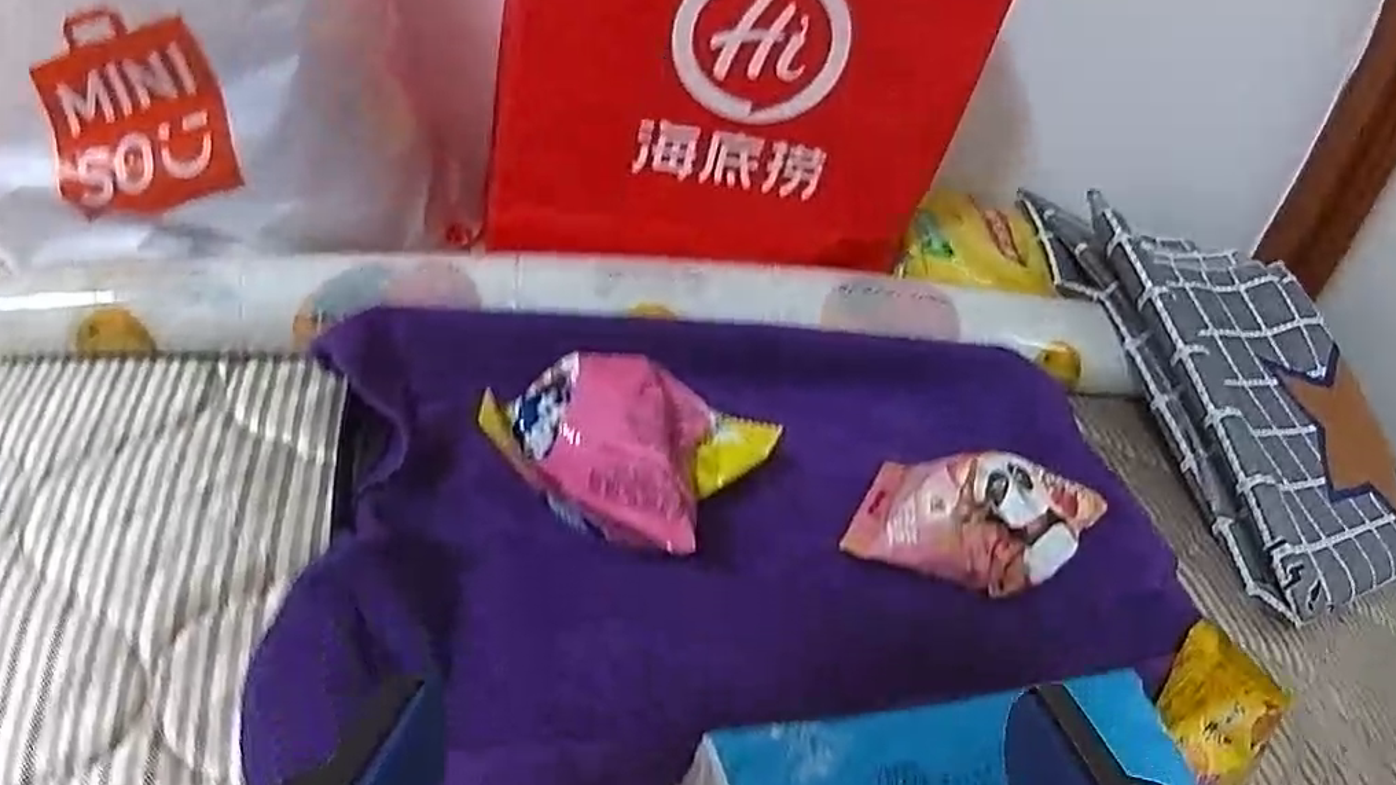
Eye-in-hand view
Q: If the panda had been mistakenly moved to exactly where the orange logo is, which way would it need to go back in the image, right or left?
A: right
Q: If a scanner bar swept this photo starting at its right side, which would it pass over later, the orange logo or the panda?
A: the orange logo
